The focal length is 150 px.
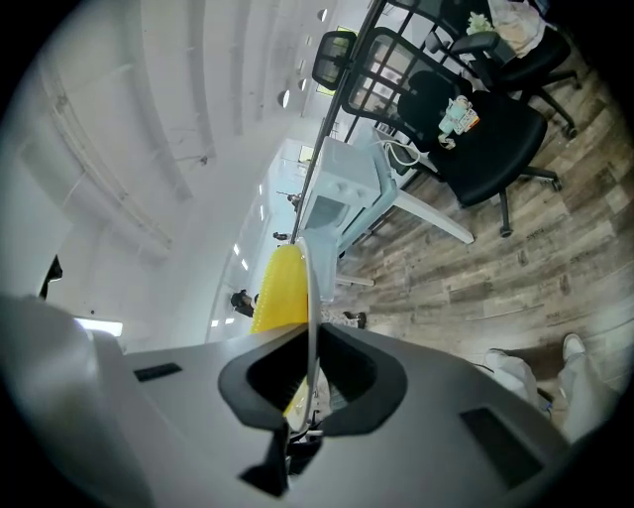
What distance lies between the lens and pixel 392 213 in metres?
1.596

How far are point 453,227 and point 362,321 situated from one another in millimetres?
1427

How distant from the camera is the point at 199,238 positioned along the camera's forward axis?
2.550 meters

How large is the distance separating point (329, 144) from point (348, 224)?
385 mm

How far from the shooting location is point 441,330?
30.16 inches

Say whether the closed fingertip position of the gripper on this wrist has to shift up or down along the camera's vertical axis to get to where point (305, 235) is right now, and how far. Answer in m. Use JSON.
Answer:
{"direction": "up", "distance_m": 0.140}

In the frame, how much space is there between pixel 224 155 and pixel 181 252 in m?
2.929

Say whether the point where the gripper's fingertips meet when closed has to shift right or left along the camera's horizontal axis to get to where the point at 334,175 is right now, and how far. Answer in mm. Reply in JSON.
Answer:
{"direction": "right", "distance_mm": 64}

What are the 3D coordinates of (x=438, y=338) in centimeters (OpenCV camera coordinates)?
(82.3, 59.4, 76.4)

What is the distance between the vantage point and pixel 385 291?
143.7 centimetres

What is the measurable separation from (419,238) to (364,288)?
3.150 feet

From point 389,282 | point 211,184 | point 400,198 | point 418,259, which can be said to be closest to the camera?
point 400,198

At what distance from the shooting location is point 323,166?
1.520ft

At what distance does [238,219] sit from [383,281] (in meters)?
2.998

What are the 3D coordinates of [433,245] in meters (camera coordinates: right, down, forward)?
(0.908, -0.045, 0.997)

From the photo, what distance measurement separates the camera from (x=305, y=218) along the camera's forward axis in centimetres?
74.0

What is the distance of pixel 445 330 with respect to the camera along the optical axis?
29.04 inches

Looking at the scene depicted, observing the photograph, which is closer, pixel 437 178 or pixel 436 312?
pixel 437 178

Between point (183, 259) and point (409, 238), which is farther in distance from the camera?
point (183, 259)

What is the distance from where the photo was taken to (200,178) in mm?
2820

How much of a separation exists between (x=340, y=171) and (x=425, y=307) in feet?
3.676

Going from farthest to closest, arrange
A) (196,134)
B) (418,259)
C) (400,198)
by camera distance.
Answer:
(196,134), (418,259), (400,198)

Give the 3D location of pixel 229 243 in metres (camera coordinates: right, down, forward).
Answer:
(-1.754, -0.154, 2.742)

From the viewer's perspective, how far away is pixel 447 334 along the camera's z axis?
0.715 m

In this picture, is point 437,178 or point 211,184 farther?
point 211,184

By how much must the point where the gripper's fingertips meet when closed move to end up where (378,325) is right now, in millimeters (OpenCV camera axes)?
(649, 721, 1289)

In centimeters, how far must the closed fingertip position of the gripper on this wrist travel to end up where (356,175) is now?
53.3
